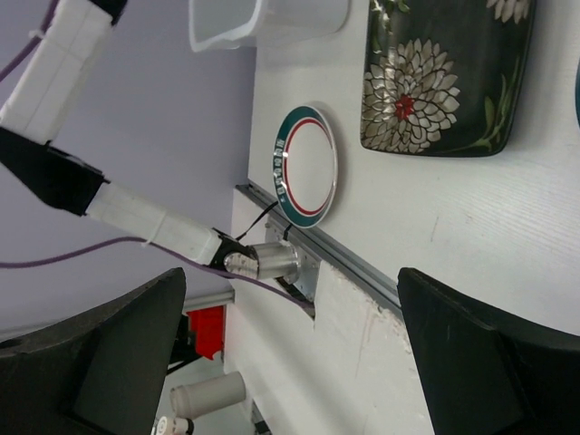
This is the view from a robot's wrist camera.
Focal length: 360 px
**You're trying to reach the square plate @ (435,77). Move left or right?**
right

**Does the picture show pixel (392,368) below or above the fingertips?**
below

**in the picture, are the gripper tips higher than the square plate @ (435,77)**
no

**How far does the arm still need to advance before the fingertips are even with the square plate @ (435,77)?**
27 cm

